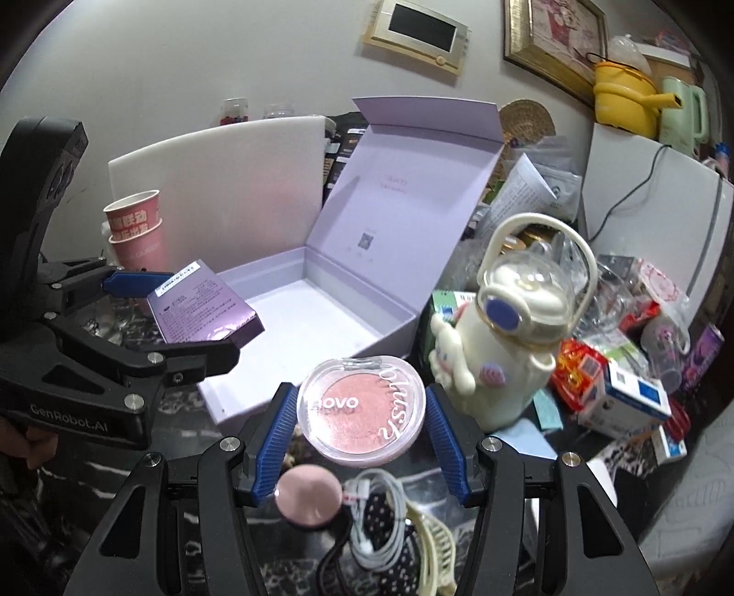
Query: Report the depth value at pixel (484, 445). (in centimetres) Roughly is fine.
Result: 7
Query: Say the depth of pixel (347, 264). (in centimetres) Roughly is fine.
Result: 37
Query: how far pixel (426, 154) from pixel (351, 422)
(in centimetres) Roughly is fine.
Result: 33
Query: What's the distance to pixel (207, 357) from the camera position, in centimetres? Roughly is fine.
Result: 12
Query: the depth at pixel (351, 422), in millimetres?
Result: 109
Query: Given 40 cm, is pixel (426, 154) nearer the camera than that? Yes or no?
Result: Yes.
